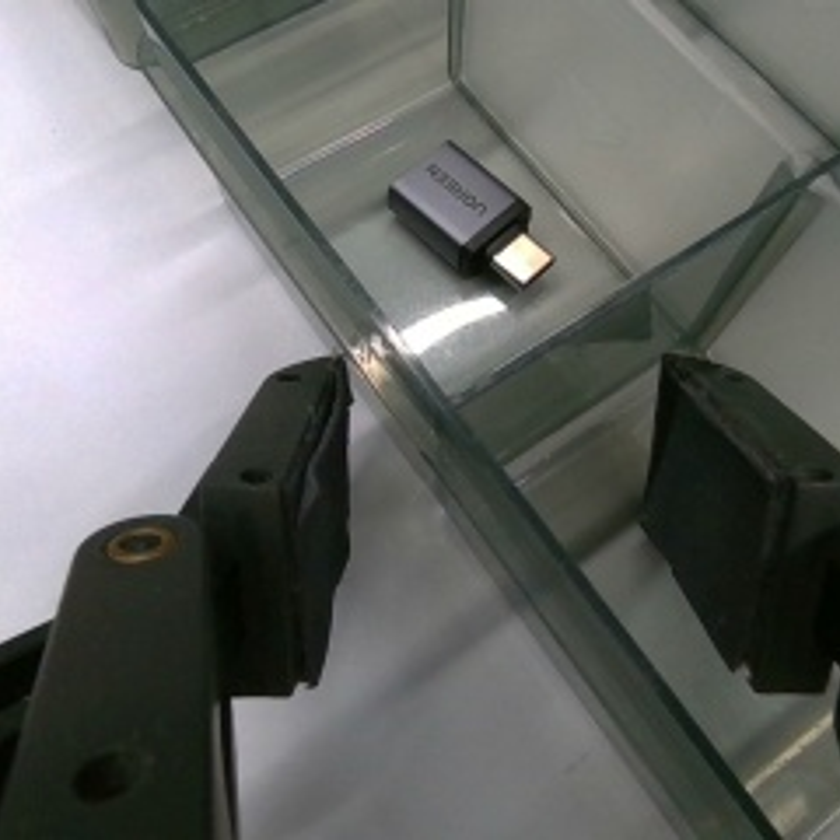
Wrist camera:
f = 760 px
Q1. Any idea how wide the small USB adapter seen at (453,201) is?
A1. 1.5 centimeters

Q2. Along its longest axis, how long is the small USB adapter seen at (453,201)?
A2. 2.6 centimeters

